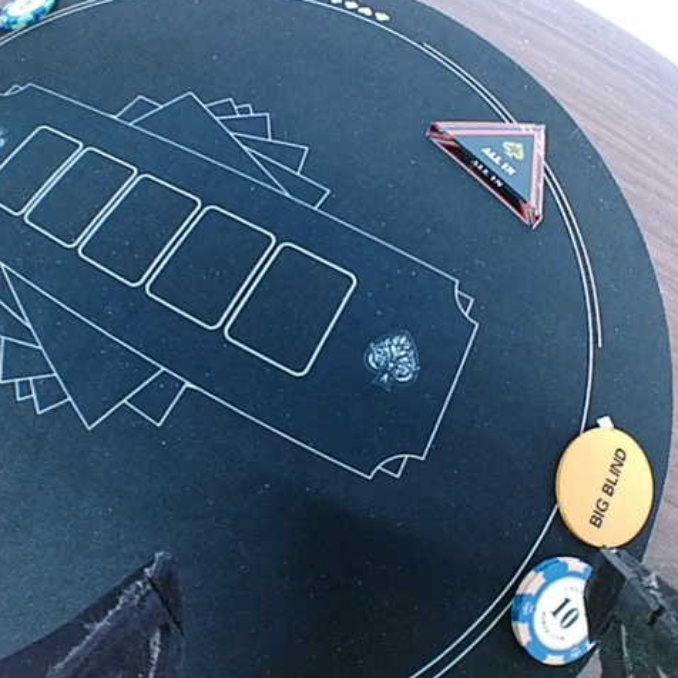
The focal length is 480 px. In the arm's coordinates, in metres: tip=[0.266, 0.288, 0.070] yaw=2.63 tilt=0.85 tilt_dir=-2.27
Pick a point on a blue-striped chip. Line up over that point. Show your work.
Blue-striped chip: at (19, 16)
Going straight down, the gripper lands at: (353, 572)
Error right in the image ≈ -0.222 m
Error up in the image ≈ 0.278 m
Image right, in the arm's axes = (cos(yaw), sin(yaw)) = (cos(2.63), sin(2.63)) = (-0.872, 0.490)
Image up, in the arm's axes = (-sin(yaw), cos(yaw)) = (-0.490, -0.872)
Move = error right × image right + error up × image up = -0.222 × (-0.872, 0.490) + 0.278 × (-0.490, -0.872) = (0.057, -0.351) m
New position = tip + move = (0.266, 0.288) + (0.057, -0.351) = (0.323, -0.063) m
Length of the move = √(0.057² + (-0.351)²) = 0.356 m
Lined up already (within 0.02 m)? 0.356 ≥ 0.02, so no
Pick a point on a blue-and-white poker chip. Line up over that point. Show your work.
Blue-and-white poker chip: at (547, 610)
Going straight down, the gripper lands at: (353, 572)
Error right in the image ≈ 0.067 m
Error up in the image ≈ -0.020 m
Image right, in the arm's axes = (cos(yaw), sin(yaw)) = (cos(2.63), sin(2.63)) = (-0.872, 0.490)
Image up, in the arm's axes = (-sin(yaw), cos(yaw)) = (-0.490, -0.872)
Move = error right × image right + error up × image up = 0.067 × (-0.872, 0.490) + (-0.020) × (-0.490, -0.872) = (-0.049, 0.050) m
New position = tip + move = (0.266, 0.288) + (-0.049, 0.050) = (0.217, 0.338) m
Length of the move = √((-0.049)² + 0.050²) = 0.070 m
Lined up already (within 0.02 m)? 0.070 ≥ 0.02, so no
